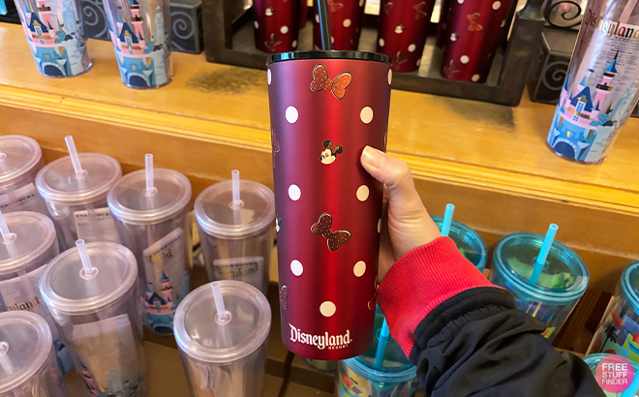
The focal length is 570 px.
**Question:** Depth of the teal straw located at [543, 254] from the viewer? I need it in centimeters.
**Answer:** about 55.7 centimeters

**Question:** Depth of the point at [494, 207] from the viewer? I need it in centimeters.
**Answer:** about 62.5 centimeters

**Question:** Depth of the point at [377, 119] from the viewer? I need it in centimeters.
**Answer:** about 44.0 centimeters

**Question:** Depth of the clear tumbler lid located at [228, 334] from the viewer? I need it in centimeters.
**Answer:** about 55.9 centimeters

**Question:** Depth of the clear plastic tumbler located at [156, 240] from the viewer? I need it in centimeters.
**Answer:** about 64.4 centimeters

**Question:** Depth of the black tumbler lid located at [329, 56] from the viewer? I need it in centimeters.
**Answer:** about 41.2 centimeters

